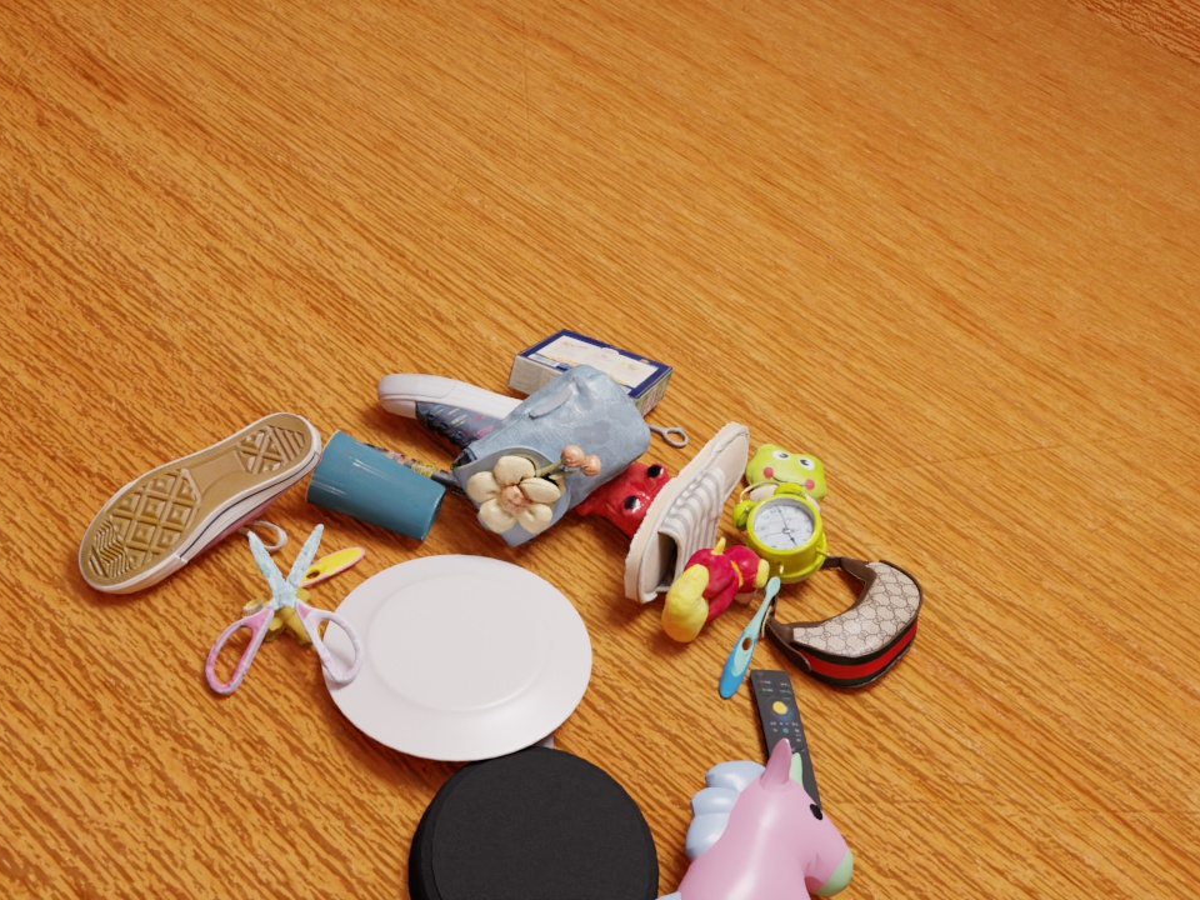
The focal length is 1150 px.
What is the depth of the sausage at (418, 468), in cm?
118.6
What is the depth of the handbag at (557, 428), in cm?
112.3
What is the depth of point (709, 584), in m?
1.081
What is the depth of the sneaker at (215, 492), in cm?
106.4
